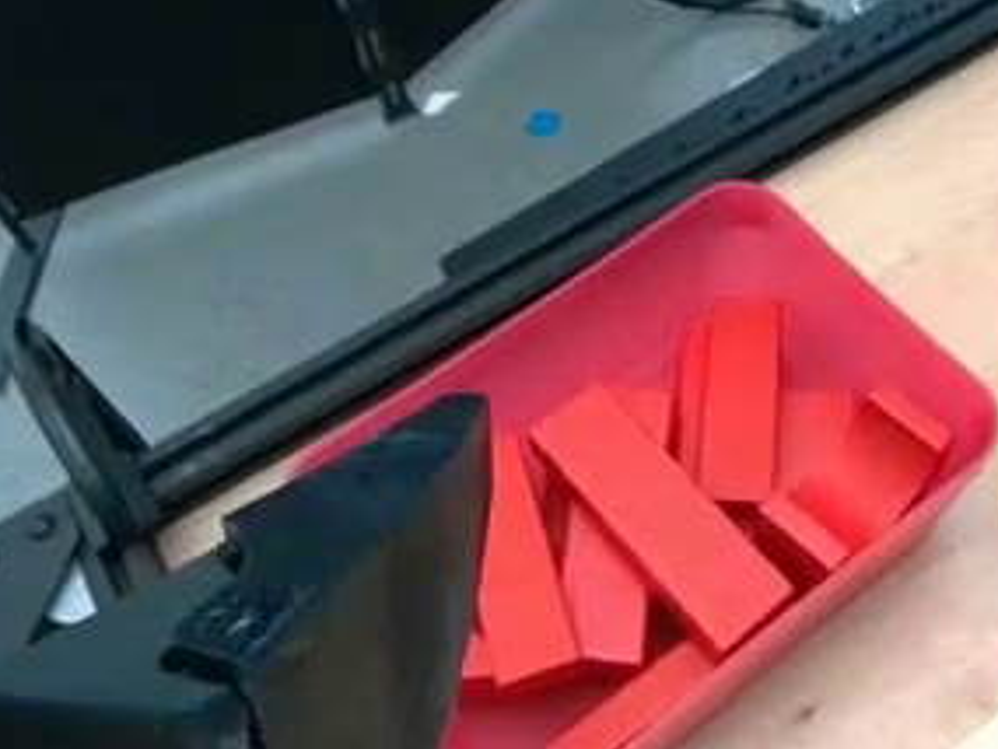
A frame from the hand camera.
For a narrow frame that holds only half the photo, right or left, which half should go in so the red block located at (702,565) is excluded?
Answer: Left.
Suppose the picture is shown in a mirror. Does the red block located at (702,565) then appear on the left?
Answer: Yes.
